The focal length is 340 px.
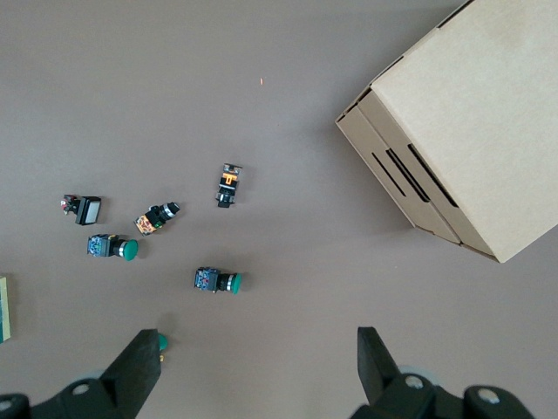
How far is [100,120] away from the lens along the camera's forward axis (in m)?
0.598

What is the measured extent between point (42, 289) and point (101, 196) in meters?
0.215

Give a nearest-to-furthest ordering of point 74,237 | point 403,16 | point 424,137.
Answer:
point 424,137 < point 403,16 < point 74,237

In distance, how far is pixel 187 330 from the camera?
640 millimetres

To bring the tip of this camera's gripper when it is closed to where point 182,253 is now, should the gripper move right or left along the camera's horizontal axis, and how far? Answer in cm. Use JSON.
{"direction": "left", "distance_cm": 17.1}

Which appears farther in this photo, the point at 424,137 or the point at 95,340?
the point at 95,340

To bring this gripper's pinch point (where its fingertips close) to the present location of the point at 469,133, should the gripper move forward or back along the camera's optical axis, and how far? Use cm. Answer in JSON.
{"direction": "forward", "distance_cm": 18.6}

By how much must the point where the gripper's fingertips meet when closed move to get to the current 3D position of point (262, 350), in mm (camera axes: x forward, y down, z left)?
(480, 207, 24)

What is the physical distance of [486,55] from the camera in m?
0.341

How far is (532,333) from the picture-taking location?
0.635 m

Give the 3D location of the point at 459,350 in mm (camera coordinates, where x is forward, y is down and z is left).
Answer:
(640, 267, -342)

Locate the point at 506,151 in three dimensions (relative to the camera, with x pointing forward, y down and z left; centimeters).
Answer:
(35.1, -6.2, -23.7)

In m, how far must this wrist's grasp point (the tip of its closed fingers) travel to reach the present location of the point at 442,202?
0.317

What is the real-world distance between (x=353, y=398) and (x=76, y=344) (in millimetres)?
547

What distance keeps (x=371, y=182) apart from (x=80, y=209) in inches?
20.22

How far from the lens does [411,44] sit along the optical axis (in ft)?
1.899

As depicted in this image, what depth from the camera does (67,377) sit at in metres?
0.652

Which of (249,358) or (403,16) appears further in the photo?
(249,358)

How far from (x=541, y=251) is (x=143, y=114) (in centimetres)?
76.7

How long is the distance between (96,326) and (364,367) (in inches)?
25.78

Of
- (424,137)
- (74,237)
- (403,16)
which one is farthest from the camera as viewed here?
(74,237)

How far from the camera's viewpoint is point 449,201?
37.5 centimetres

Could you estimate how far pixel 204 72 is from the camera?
0.588m

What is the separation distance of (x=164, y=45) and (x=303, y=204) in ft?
1.213

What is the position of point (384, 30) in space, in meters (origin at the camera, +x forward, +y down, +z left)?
(0.577, -0.311, -0.179)

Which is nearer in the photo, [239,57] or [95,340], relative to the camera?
[239,57]

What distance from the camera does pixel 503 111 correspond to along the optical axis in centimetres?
34.7
